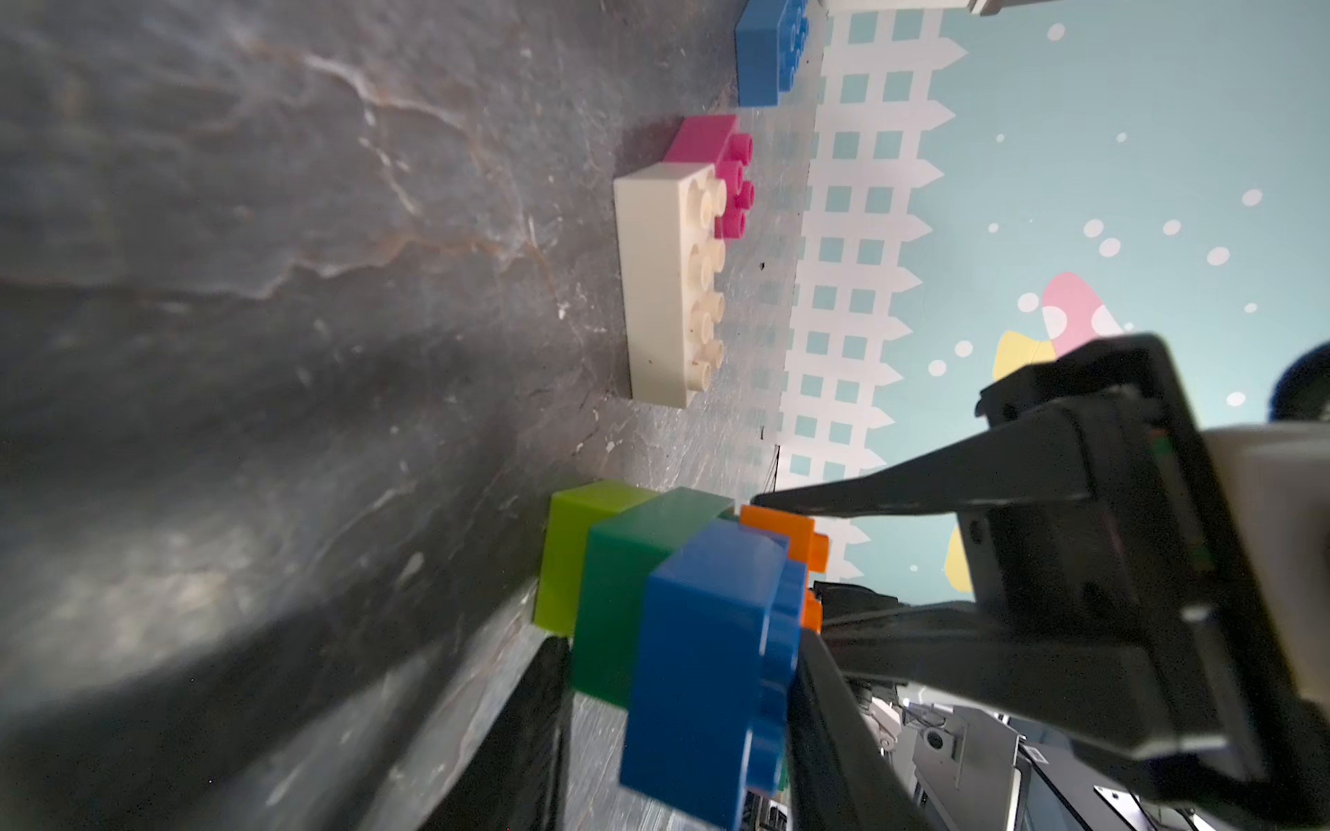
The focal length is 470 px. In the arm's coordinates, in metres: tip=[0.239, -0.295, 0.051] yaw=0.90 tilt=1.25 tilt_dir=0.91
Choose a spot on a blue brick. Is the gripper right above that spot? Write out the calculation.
Blue brick: pixel (727, 590)
Where the gripper would land: (621, 650)
Error right in the image ~ 0.004 m
Error up in the image ~ 0.020 m
Image right, in the arm's axes = (cos(yaw), sin(yaw)) = (cos(0.90), sin(0.90)) = (0.622, 0.783)
Image up, in the arm's axes = (-sin(yaw), cos(yaw)) = (-0.783, 0.622)
Move = error right * image right + error up * image up = 0.004 * (0.622, 0.783) + 0.020 * (-0.783, 0.622) = (-0.013, 0.016) m
New position = tip + move = (0.239, -0.295) + (-0.013, 0.016) = (0.226, -0.279) m
Length of the move = sqrt((-0.013)**2 + 0.016**2) = 0.021 m
Lined up (within 0.02 m)? 0.021 >= 0.02, so no
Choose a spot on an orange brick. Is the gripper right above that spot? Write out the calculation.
Orange brick: pixel (810, 546)
Where the gripper would land: (621, 650)
Error right in the image ~ 0.052 m
Error up in the image ~ -0.008 m (measured in the arm's xy plane; from this camera angle, the point appears above the landing spot)
Image right, in the arm's axes = (cos(yaw), sin(yaw)) = (cos(0.90), sin(0.90)) = (0.622, 0.783)
Image up, in the arm's axes = (-sin(yaw), cos(yaw)) = (-0.783, 0.622)
Move = error right * image right + error up * image up = 0.052 * (0.622, 0.783) + (-0.008) * (-0.783, 0.622) = (0.039, 0.036) m
New position = tip + move = (0.239, -0.295) + (0.039, 0.036) = (0.278, -0.259) m
Length of the move = sqrt(0.039**2 + 0.036**2) = 0.053 m
Lined up (within 0.02 m)? 0.053 >= 0.02, so no
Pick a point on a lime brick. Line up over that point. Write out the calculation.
Lime brick: pixel (593, 503)
Where the gripper would land: (621, 650)
Error right in the image ~ 0.022 m (measured in the arm's xy plane; from this camera angle, the point appears left of the landing spot)
Error up in the image ~ 0.016 m
Image right, in the arm's axes = (cos(yaw), sin(yaw)) = (cos(0.90), sin(0.90)) = (0.622, 0.783)
Image up, in the arm's axes = (-sin(yaw), cos(yaw)) = (-0.783, 0.622)
Move = error right * image right + error up * image up = 0.022 * (0.622, 0.783) + 0.016 * (-0.783, 0.622) = (0.001, 0.027) m
New position = tip + move = (0.239, -0.295) + (0.001, 0.027) = (0.240, -0.268) m
Length of the move = sqrt(0.001**2 + 0.027**2) = 0.027 m
Lined up to begin with (within 0.02 m)? 0.027 >= 0.02, so no
